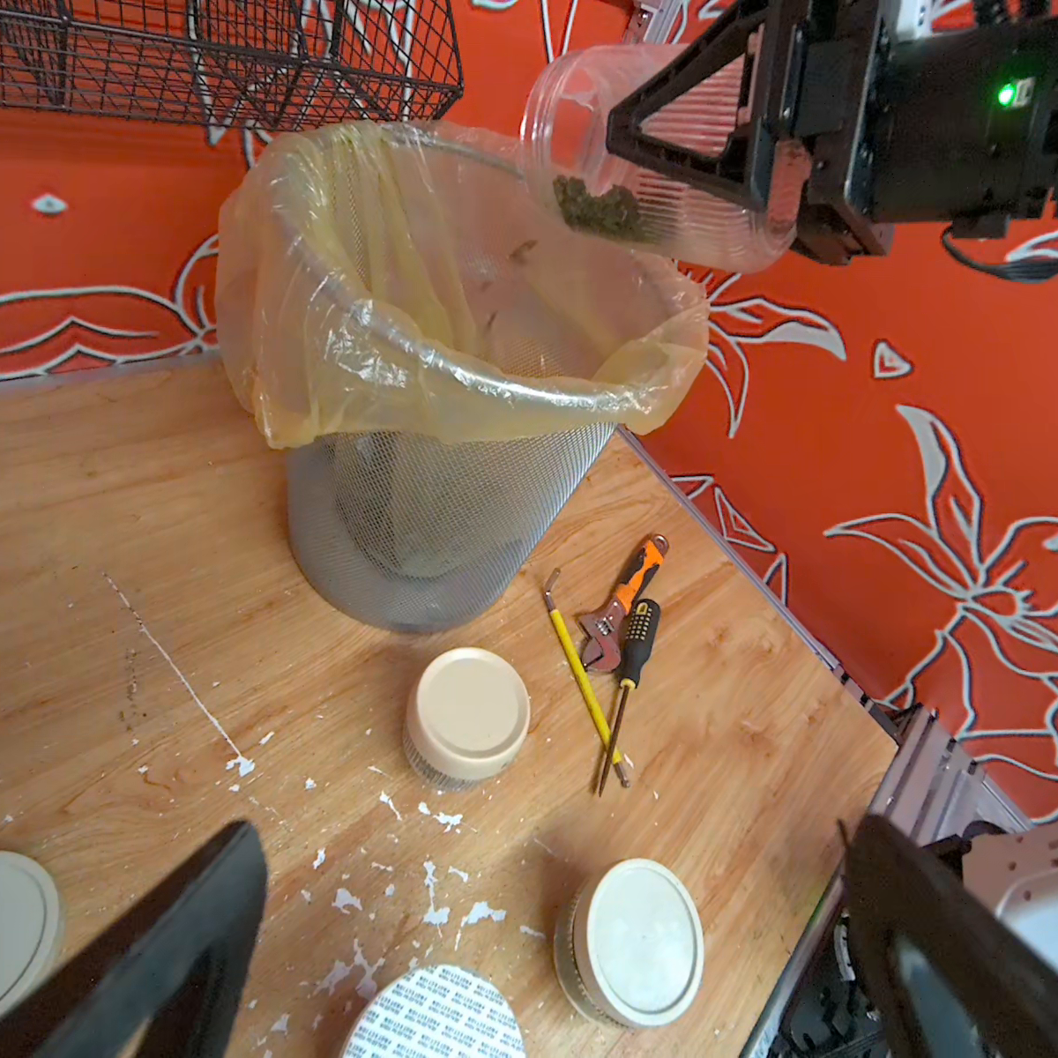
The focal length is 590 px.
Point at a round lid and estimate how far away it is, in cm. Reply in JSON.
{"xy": [437, 1011], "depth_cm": 26.7}
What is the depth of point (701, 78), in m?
0.226
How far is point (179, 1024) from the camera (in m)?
0.080
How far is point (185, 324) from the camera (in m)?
0.583
